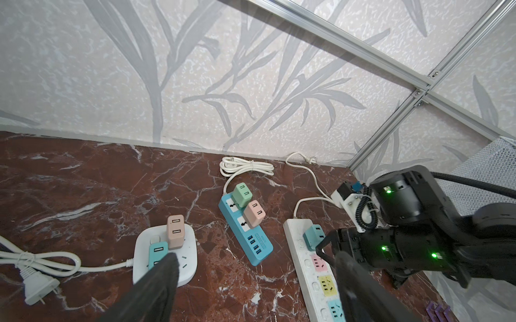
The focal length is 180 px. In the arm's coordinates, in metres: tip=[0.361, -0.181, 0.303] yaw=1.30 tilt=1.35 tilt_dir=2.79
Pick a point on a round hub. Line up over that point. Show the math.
Round hub: at (186, 253)
Going straight down, the gripper lands: below the image
Offset right in the image: about -0.032 m
Offset up in the image: about 0.112 m
Image right, in the arm's axes = (cos(yaw), sin(yaw)) = (cos(1.30), sin(1.30)) = (0.267, 0.964)
Image up, in the arm's axes = (-sin(yaw), cos(yaw)) = (-0.964, 0.267)
Move = offset right * image right + offset up * image up = -0.032 * (0.267, 0.964) + 0.112 * (-0.964, 0.267) = (-0.117, -0.001) m
Target = tip + move = (0.361, -0.181) + (-0.117, -0.001) = (0.244, -0.182) m
Length of the move = sqrt((-0.117)^2 + (-0.001)^2) = 0.117 m
Lined up already (within 0.02 m)? 0.117 >= 0.02, so no
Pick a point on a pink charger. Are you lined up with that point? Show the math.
Pink charger: at (253, 213)
Going straight down, the gripper lands: below the image
Offset right in the image: about 0.079 m
Offset up in the image: about 0.188 m
Image right, in the arm's axes = (cos(yaw), sin(yaw)) = (cos(1.30), sin(1.30)) = (0.267, 0.964)
Image up, in the arm's axes = (-sin(yaw), cos(yaw)) = (-0.964, 0.267)
Move = offset right * image right + offset up * image up = 0.079 * (0.267, 0.964) + 0.188 * (-0.964, 0.267) = (-0.160, 0.126) m
Target = tip + move = (0.361, -0.181) + (-0.160, 0.126) = (0.201, -0.055) m
Length of the move = sqrt((-0.160)^2 + 0.126^2) = 0.204 m
Lined up (within 0.02 m)? 0.204 >= 0.02, so no
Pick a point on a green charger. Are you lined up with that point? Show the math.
Green charger: at (242, 195)
Going straight down, the gripper lands: below the image
Offset right in the image: about 0.051 m
Offset up in the image: about 0.224 m
Image right, in the arm's axes = (cos(yaw), sin(yaw)) = (cos(1.30), sin(1.30)) = (0.267, 0.964)
Image up, in the arm's axes = (-sin(yaw), cos(yaw)) = (-0.964, 0.267)
Move = offset right * image right + offset up * image up = 0.051 * (0.267, 0.964) + 0.224 * (-0.964, 0.267) = (-0.202, 0.109) m
Target = tip + move = (0.361, -0.181) + (-0.202, 0.109) = (0.159, -0.072) m
Length of the move = sqrt((-0.202)^2 + 0.109^2) = 0.230 m
Lined up (within 0.02 m)? 0.230 >= 0.02, so no
